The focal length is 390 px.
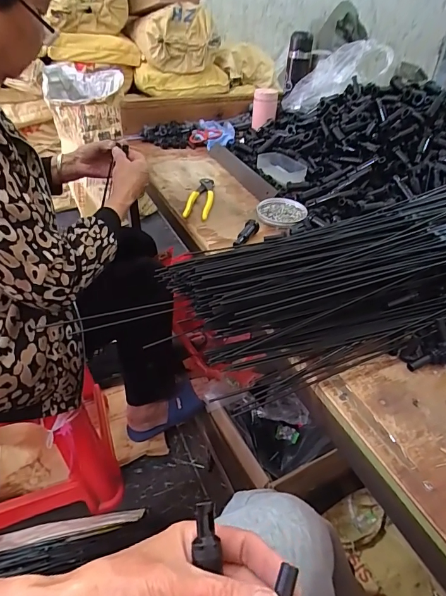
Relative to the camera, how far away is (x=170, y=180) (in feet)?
2.746

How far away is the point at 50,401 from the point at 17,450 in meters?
0.501

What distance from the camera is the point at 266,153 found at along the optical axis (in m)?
0.876

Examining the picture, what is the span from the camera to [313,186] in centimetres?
76.9

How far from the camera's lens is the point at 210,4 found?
7.407 feet

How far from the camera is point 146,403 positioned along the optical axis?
0.958 meters

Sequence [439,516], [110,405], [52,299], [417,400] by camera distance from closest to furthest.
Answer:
[439,516] → [417,400] → [52,299] → [110,405]

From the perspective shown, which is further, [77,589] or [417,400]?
[417,400]

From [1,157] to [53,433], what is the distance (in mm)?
574

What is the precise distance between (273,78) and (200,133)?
4.568 ft

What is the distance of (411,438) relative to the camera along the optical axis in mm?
370

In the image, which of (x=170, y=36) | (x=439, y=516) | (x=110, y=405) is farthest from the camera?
(x=170, y=36)

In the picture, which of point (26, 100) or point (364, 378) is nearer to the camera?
point (364, 378)

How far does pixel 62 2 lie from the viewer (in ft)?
5.581

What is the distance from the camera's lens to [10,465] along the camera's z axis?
103.6cm

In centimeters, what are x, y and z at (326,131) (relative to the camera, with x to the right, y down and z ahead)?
(22.7, -36.5, 85.4)

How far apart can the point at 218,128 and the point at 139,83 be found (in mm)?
1265

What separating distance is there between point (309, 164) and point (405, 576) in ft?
3.068

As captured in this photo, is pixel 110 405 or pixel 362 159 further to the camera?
pixel 110 405

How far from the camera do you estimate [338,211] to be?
68.7 centimetres

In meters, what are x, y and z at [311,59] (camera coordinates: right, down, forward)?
(0.243, -0.655, 1.069)

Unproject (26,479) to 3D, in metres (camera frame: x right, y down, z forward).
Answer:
(-0.509, 0.471, 1.007)

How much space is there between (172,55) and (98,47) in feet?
1.213
